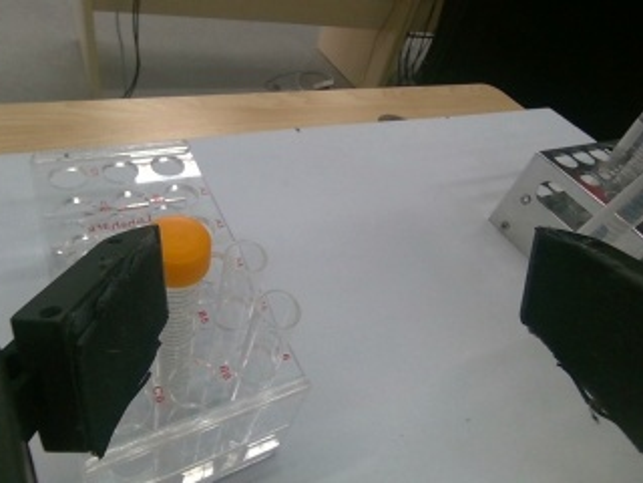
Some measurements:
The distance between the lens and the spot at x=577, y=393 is 11.2 in.
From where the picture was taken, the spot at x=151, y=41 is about 74.9 in away.
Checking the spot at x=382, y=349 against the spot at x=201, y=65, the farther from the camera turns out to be the spot at x=201, y=65.
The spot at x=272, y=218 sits 12.7 in from the camera.
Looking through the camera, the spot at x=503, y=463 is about 9.3 in away.
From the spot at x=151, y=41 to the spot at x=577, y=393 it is 83.1 in.
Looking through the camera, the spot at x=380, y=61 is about 71.4 in away.
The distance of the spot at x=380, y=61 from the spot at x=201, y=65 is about 30.1 in.
